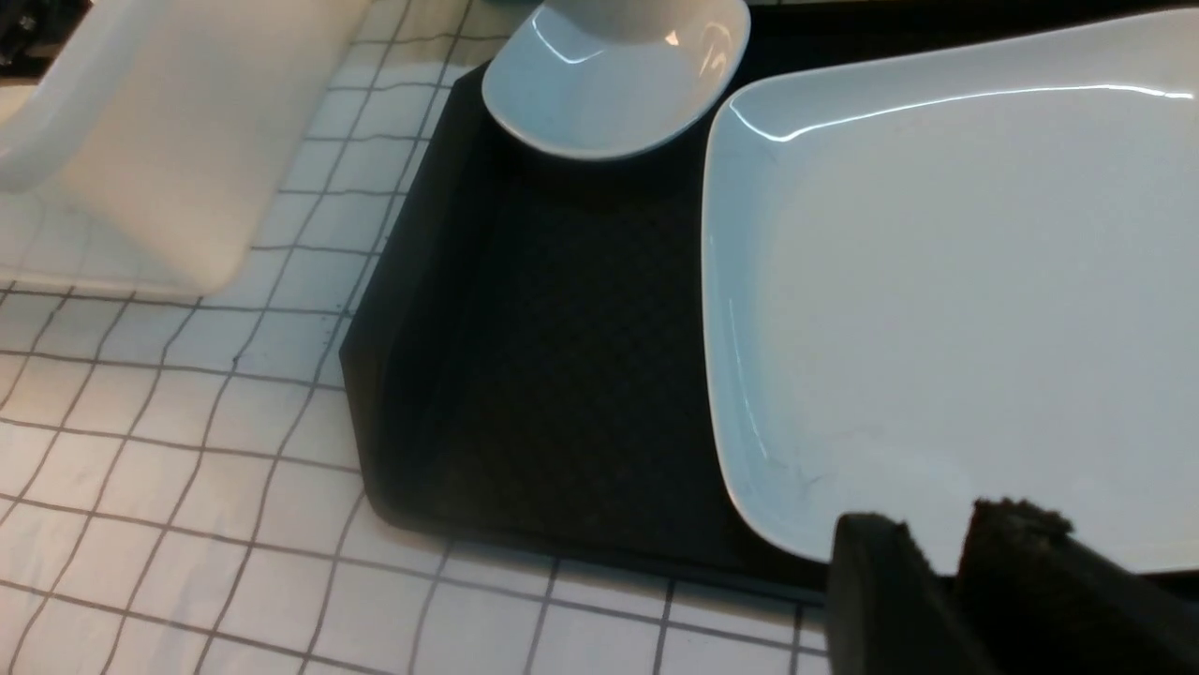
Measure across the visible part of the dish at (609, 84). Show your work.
True size: about 12.7 cm
Edge pixels: (483, 81), (730, 81)
Size in pixels = 730 - 483 = 247 px
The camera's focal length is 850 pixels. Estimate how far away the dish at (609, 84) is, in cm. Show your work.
Distance = focal length * true size / size in pixels = 850 * 12.7 / 247 = 43.7 cm
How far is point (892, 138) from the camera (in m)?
0.405
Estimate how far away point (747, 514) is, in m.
0.319
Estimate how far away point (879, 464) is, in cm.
33.4
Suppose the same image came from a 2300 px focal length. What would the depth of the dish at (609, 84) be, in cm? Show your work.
Distance = focal length * true size / size in pixels = 2300 * 12.7 / 247 = 118.3 cm
